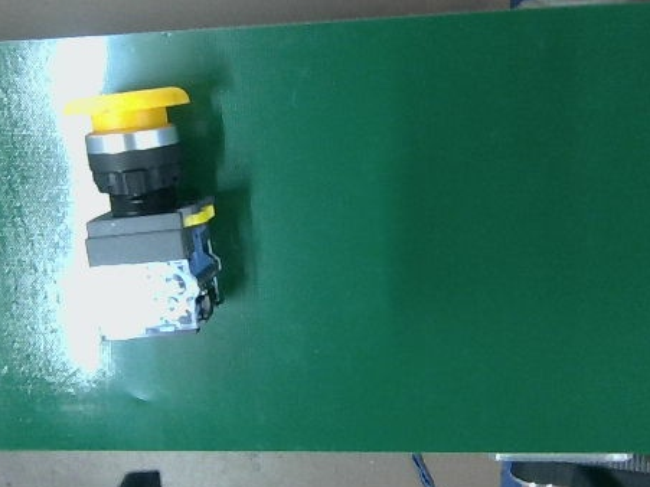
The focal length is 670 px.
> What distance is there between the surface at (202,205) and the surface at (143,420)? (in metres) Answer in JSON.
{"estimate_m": 0.083}
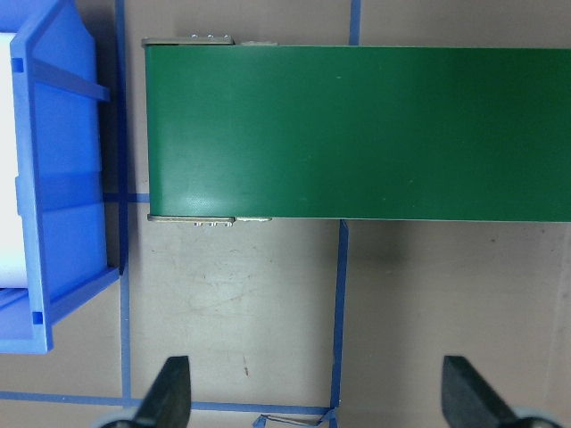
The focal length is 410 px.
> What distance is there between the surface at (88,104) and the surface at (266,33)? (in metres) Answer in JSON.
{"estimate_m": 0.190}
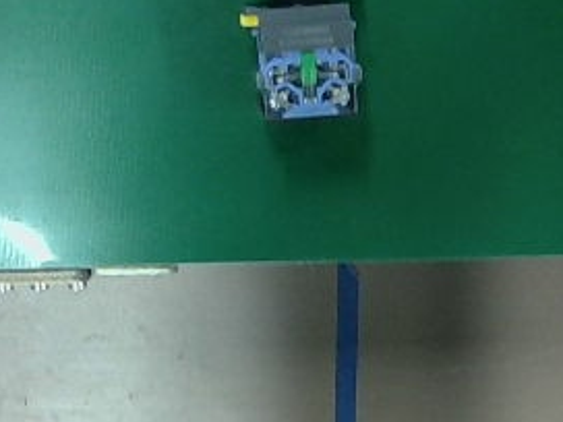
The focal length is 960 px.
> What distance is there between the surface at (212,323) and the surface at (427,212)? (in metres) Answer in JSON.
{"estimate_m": 0.126}
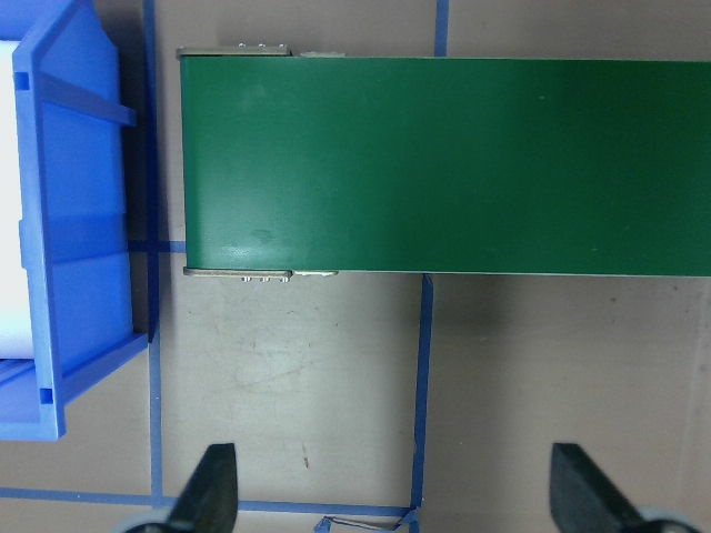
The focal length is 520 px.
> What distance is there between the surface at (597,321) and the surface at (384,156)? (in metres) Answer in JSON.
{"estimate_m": 0.240}
